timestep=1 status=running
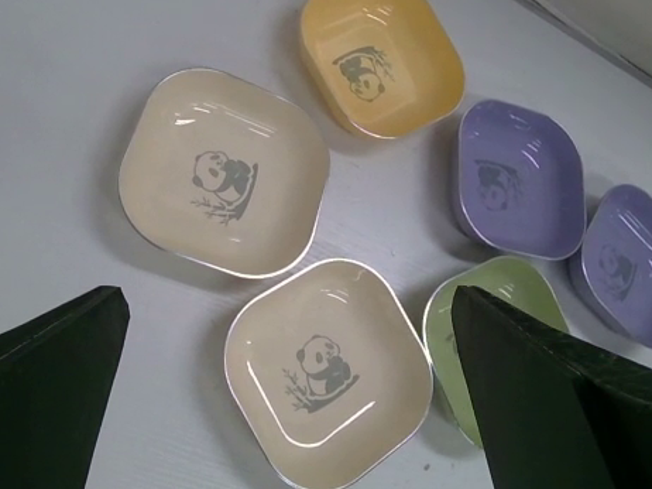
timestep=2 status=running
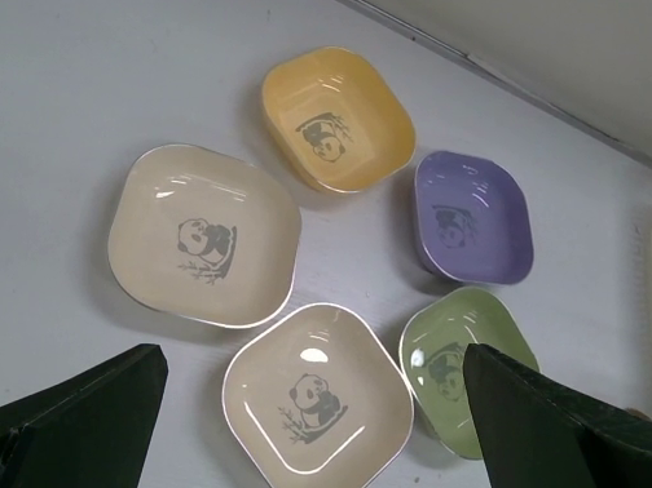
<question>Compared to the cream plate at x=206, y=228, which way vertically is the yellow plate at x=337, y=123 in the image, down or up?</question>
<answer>up</answer>
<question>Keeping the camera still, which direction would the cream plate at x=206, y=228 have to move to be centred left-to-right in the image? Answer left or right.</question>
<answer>right</answer>
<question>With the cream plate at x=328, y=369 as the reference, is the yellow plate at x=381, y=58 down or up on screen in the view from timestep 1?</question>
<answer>up</answer>
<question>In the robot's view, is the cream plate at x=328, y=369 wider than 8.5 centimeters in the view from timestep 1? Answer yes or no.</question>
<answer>yes</answer>
